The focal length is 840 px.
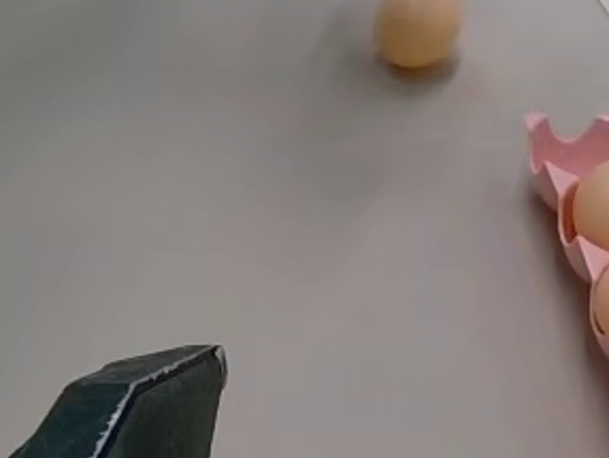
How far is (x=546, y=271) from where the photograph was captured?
331 millimetres

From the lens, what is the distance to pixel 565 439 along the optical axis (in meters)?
0.272

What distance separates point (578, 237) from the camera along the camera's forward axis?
0.296 meters

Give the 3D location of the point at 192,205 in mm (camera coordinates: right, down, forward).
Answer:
(-41, -8, 333)

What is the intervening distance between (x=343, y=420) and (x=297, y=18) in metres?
0.239

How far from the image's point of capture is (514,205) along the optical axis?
357mm

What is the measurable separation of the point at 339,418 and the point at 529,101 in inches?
8.48

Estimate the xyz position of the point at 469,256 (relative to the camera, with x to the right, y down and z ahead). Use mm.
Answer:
(66, 11, 332)

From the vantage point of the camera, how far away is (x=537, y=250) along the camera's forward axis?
0.339 meters

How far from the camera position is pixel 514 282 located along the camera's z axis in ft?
1.068

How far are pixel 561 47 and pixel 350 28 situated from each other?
11.7cm

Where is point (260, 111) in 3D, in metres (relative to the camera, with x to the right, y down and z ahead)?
(-0.017, -0.050, 0.381)

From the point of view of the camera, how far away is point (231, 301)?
30.0 centimetres

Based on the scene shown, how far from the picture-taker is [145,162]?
1.145 ft

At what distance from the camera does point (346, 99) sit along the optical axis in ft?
1.296
